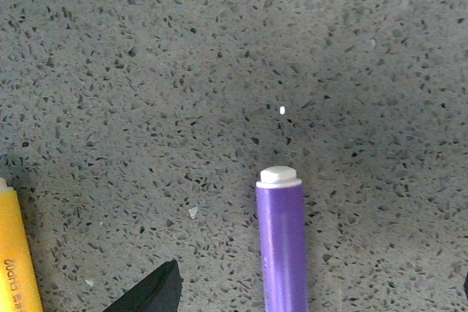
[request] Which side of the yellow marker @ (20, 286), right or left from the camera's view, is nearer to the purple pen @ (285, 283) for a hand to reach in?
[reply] right
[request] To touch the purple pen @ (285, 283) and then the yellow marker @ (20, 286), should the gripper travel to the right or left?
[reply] left
